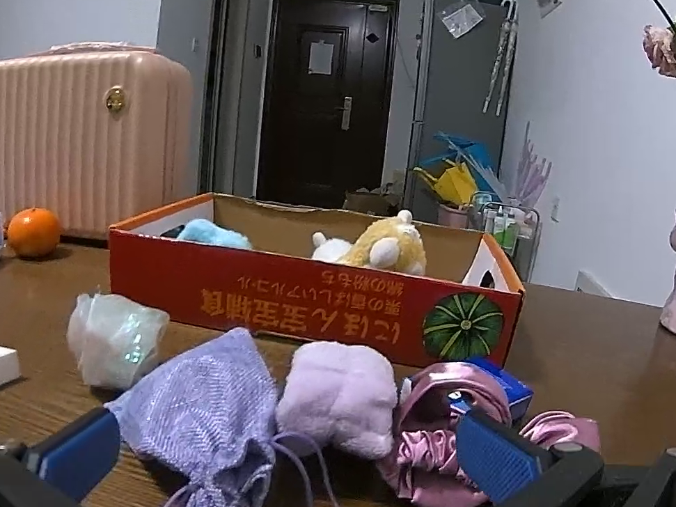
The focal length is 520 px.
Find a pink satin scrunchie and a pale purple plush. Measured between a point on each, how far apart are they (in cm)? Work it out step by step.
Pink satin scrunchie: at (435, 448), depth: about 22.0 cm
Pale purple plush: at (341, 395), depth: about 22.3 cm
Difference across the image: about 5.0 cm
Depth difference = 22.3 - 22.0 = 0.3 cm
Distance = sqrt(difference across the image^2 + depth difference^2) = sqrt(5.0^2 + 0.3^2) = 5.0 cm
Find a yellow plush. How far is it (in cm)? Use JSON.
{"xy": [390, 242], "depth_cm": 37.1}
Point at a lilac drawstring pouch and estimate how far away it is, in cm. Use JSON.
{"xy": [205, 430], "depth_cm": 21.5}
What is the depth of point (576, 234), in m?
1.50
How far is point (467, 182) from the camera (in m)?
2.52
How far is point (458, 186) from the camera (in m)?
2.52
